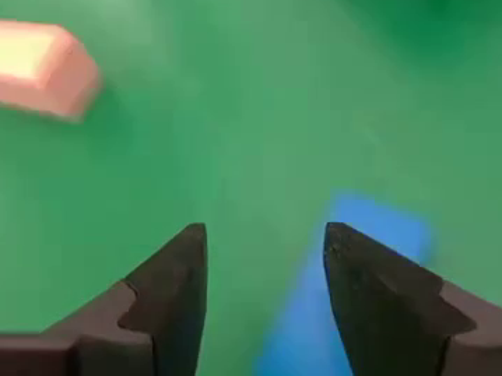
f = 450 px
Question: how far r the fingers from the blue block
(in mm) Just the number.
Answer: 40

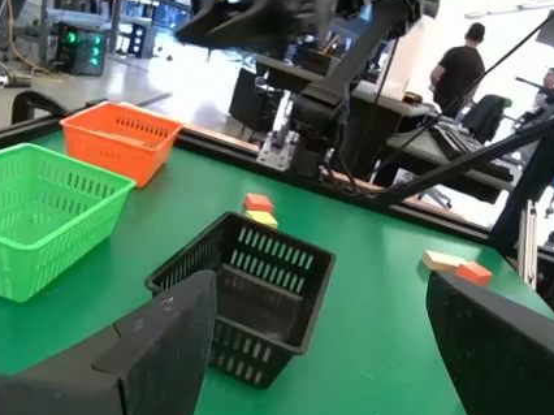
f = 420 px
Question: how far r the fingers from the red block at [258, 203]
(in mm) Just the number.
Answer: 434

